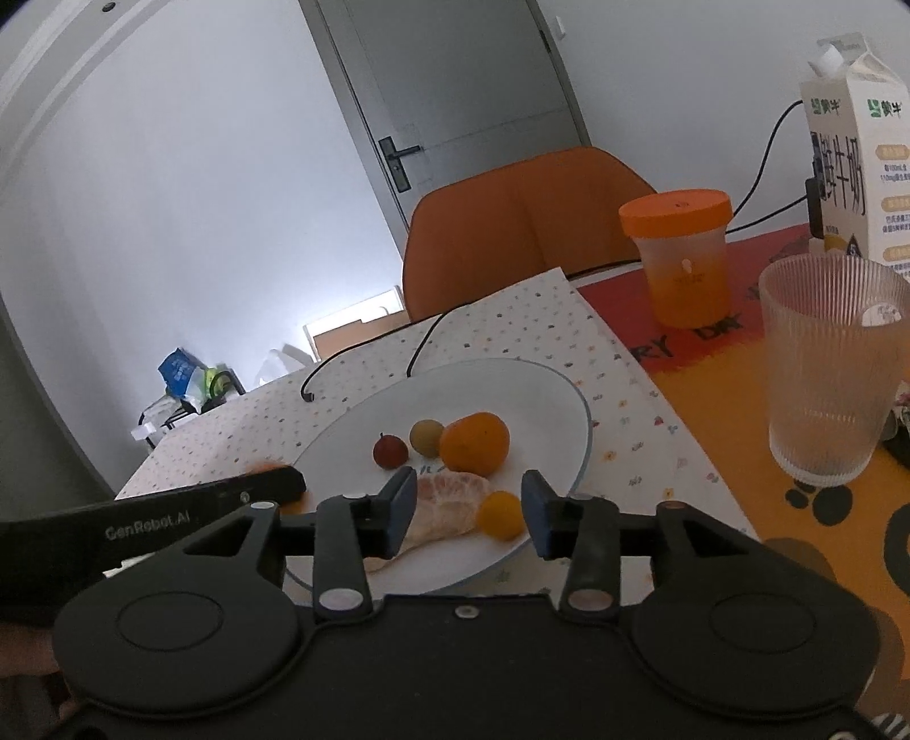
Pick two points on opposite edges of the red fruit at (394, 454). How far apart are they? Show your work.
Physical span ≈ 2.6 cm
Edges: (374, 445), (407, 461)
Span in the image = √((407 - 374)² + (461 - 445)²) = 37 px
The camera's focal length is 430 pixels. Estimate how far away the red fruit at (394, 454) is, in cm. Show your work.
Depth = focal length × physical span / span in the image = 430 × 2.6 / 37 = 30.2 cm
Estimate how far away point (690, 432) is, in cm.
22.8
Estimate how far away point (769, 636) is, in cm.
4.0
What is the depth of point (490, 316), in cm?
49.0
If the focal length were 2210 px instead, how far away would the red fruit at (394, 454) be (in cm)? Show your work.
Depth = focal length × physical span / span in the image = 2210 × 2.6 / 37 = 155.3 cm
